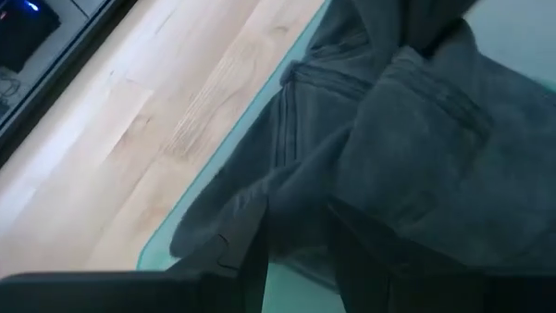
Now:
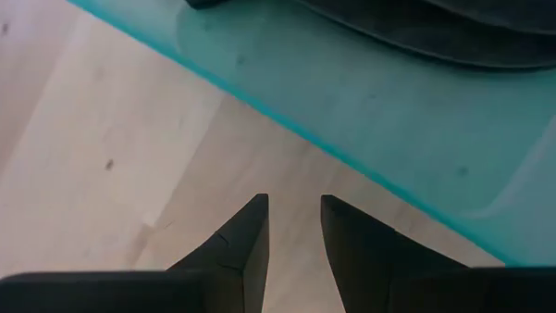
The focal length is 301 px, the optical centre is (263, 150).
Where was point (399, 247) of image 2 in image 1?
on the gripper
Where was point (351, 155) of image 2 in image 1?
out of view
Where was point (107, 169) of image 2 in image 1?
out of view
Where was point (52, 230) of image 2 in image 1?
out of view
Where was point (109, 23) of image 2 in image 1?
hidden
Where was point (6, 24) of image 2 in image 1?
hidden
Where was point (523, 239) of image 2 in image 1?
out of view
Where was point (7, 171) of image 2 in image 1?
out of view
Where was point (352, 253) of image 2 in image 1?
on the gripper
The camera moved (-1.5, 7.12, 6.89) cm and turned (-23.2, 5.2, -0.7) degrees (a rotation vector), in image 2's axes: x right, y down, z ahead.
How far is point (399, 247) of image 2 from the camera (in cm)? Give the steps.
Match in image 1: it moves with the camera, so can't triangulate
Depth by eye: about 6.5 cm
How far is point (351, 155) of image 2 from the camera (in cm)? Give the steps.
Match in image 1: out of view, so can't triangulate
Depth by eye: about 13.4 cm
